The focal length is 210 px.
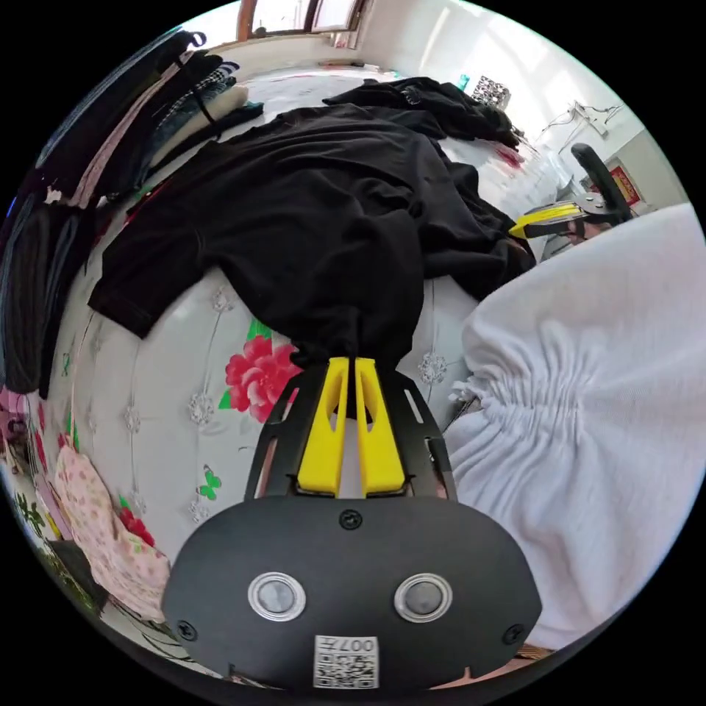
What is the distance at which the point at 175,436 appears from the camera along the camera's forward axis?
7.28 inches

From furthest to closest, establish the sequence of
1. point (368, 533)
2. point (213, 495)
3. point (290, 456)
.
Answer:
point (213, 495), point (290, 456), point (368, 533)

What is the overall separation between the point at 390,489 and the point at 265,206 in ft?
1.104

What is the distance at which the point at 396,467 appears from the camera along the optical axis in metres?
0.066

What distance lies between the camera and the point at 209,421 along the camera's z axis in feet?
0.643

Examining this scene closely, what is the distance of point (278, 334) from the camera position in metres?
0.221

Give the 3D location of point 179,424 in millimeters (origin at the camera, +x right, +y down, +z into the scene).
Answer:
(-211, 80, 189)

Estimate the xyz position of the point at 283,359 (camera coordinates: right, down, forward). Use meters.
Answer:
(-0.077, 0.001, 0.217)

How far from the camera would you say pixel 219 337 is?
8.33 inches

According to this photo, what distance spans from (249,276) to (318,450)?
23.0 cm

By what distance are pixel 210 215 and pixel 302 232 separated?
15.3cm

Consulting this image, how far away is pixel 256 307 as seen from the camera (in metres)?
0.217

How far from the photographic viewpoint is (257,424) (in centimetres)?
20.3

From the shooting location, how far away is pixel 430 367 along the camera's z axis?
230 mm

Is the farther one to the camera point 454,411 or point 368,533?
point 454,411

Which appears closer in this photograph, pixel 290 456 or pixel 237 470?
pixel 290 456

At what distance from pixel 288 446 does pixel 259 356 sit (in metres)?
0.169

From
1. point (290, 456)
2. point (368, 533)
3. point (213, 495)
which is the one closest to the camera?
point (368, 533)

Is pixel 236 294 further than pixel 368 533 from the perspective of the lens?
Yes

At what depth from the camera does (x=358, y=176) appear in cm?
25.7

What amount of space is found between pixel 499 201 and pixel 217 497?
73.9 cm

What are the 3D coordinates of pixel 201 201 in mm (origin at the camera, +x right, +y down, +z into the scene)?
(-233, -239, 206)

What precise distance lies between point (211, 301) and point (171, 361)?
9.2 cm
